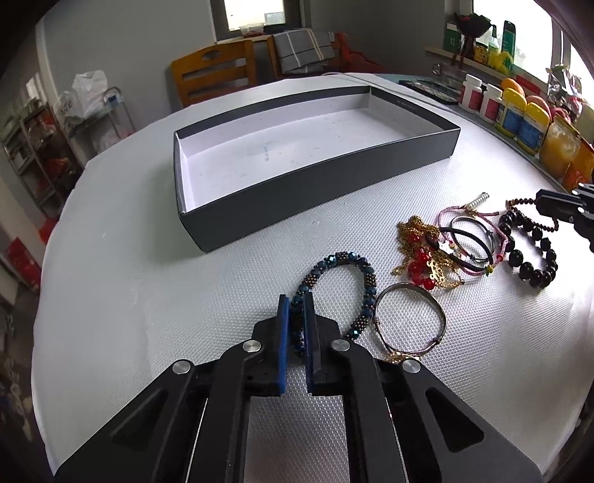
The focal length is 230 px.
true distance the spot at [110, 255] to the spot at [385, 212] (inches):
9.9
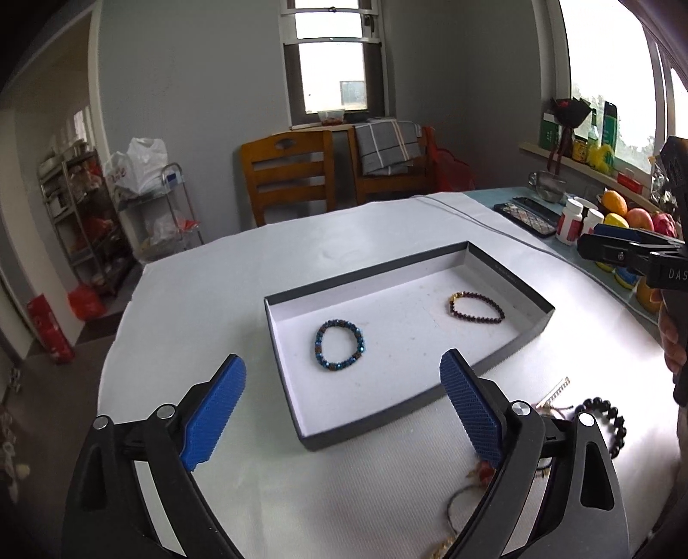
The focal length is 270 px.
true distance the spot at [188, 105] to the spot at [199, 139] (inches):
7.1
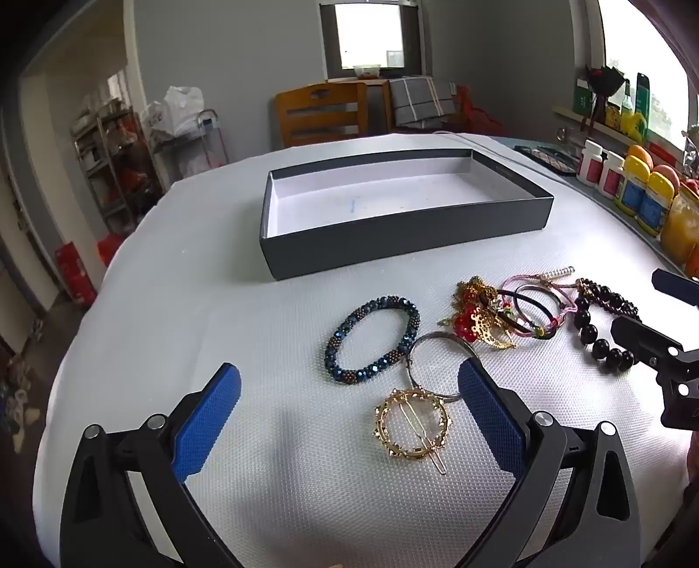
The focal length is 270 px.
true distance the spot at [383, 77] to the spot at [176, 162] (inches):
43.1
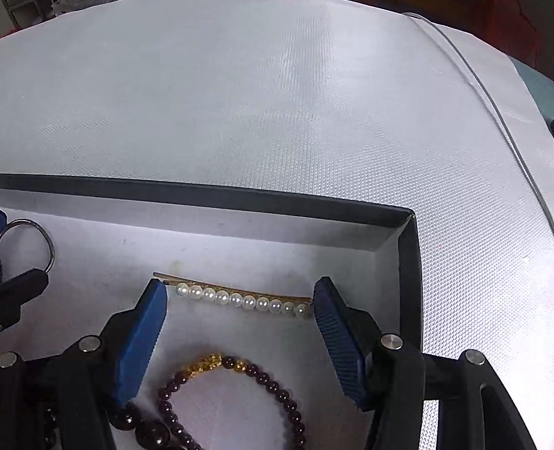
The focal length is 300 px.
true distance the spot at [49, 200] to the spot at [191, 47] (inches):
6.5
